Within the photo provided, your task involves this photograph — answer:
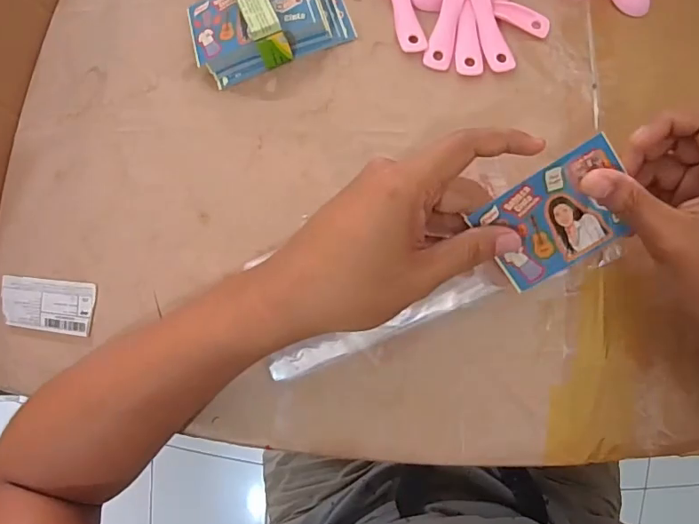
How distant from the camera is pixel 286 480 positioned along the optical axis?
1.769 ft

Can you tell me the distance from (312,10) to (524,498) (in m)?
0.438

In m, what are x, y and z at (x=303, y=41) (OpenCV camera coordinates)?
(-0.036, -0.158, 0.371)

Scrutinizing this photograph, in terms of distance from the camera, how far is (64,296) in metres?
0.369

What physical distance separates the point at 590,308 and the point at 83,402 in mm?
320

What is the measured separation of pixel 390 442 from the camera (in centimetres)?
34.0

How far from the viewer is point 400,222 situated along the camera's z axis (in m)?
0.261

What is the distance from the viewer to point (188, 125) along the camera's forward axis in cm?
37.8

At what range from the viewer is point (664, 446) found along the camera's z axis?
0.325m

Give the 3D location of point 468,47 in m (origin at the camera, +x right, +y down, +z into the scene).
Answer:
(0.083, -0.154, 0.364)

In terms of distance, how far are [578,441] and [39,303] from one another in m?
0.399

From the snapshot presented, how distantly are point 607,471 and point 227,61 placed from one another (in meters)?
0.528

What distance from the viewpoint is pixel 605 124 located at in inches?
13.75

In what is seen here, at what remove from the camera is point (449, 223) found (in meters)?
0.307

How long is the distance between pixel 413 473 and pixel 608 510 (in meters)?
0.229

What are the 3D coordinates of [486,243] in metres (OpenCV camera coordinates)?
(0.074, -0.010, 0.290)

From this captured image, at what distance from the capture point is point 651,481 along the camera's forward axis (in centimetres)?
107.9

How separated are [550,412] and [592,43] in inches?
10.67
